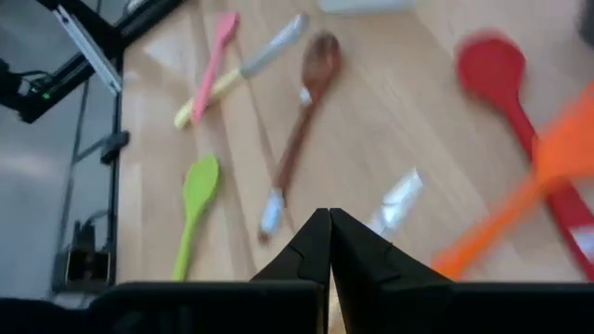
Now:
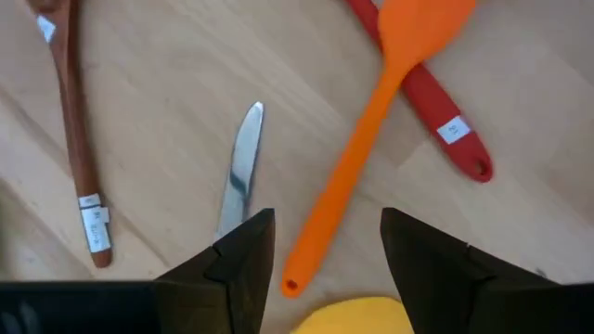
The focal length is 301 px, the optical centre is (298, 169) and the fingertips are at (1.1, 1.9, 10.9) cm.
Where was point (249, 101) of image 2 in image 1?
[409, 166]
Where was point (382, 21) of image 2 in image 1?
[541, 148]
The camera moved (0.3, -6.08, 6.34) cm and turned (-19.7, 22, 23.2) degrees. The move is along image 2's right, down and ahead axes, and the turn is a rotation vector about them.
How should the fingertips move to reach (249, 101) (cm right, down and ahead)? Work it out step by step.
Same point in image 1: (409, 166)
Lens distortion: small
Corrected for the turn = (409, 166) rotated by (19.7, -22, -23.2) degrees = (263, 41)
Disparity in y = 41 - 101 = -60 px
Pixels from centre = 41 - 169 = -128 px
Depth = (focal length * move down - pixels from centre * move ahead) / disparity = (301 * (-6.08) - (-128) * 6.34) / (-60) = (-1830.08 - (-811.52)) / (-60) = -1018.56 / (-60) = 17.0 cm
Right of the camera = (x - centre x) * depth / focal length = (249 - 298) * 17.0 / 301 = -2.8 cm
Down from the camera = (y - centre y) * depth / focal length = (101 - 169) * 17.0 / 301 = -3.8 cm
Offset = (right, down, depth) - fingertips = (-2.8, -3.8, 17.0) - (1.1, 1.9, 10.9) = (-3.9, -5.7, 6.1) cm
Is that point where the fingertips would close? no
